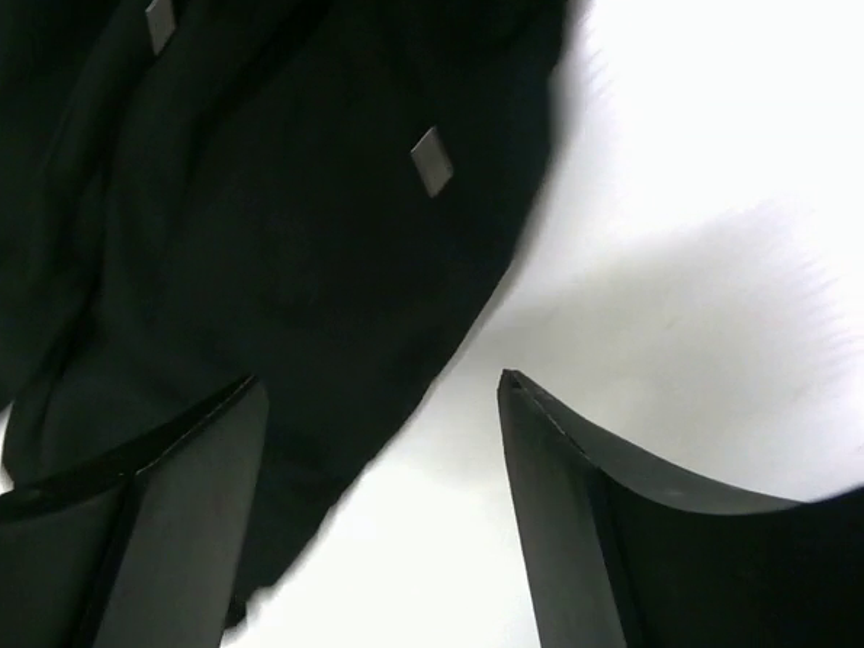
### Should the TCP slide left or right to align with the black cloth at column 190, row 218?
Left

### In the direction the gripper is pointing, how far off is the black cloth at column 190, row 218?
0.12 m

